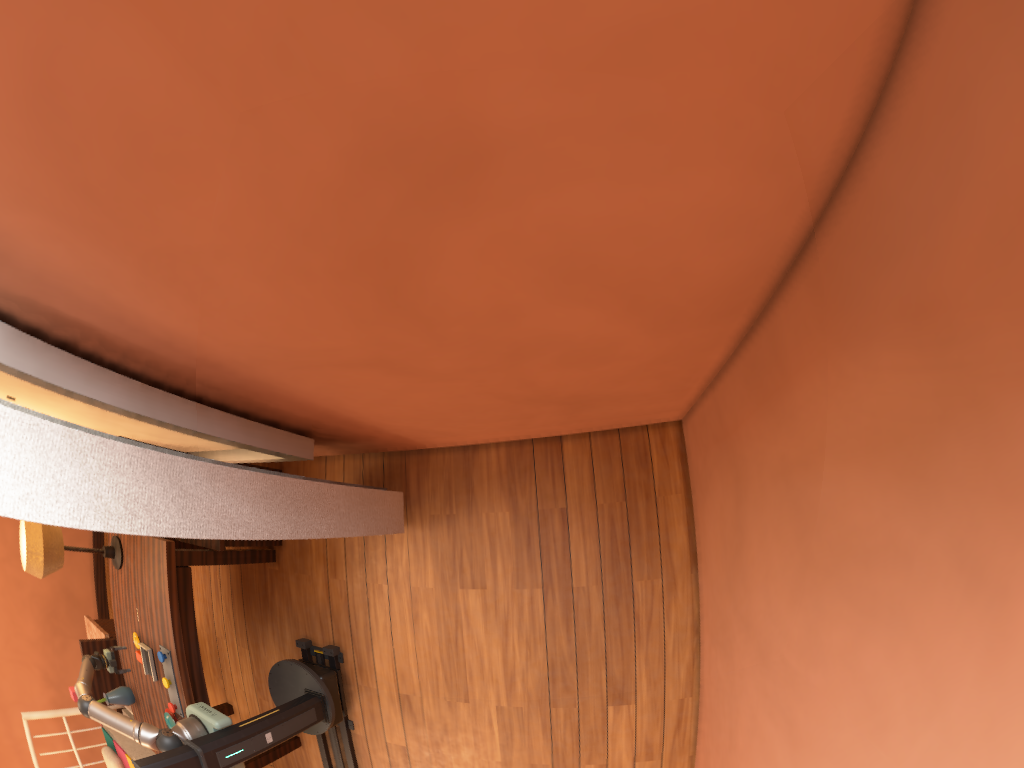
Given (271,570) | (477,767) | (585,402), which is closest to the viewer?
(585,402)

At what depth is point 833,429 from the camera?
1.424ft

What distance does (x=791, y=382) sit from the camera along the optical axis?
560 mm

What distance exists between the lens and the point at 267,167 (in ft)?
0.96

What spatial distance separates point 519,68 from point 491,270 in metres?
0.29

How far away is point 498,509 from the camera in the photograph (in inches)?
63.98

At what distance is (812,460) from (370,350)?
2.590ft

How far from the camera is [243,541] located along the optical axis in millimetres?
1562

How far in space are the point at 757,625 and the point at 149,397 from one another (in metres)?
1.58

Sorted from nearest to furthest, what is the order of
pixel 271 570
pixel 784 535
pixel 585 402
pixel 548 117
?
pixel 548 117 < pixel 784 535 < pixel 585 402 < pixel 271 570

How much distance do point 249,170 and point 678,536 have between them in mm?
1659

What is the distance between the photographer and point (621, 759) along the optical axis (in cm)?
115.0

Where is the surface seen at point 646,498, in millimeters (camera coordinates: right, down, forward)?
(535, 455, 1496)

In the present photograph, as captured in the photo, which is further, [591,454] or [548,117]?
[591,454]

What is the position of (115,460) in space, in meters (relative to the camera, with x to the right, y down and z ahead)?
(-0.764, 0.147, 0.495)

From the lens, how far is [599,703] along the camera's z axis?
50.01 inches

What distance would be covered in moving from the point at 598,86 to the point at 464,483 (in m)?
1.61

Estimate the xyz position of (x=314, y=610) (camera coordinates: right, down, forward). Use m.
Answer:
(-1.017, 1.166, 1.670)

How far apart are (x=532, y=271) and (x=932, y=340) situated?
0.48 metres

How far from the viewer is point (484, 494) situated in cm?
165.8

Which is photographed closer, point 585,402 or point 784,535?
point 784,535

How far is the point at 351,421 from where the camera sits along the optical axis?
123.2cm

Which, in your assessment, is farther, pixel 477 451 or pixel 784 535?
pixel 477 451
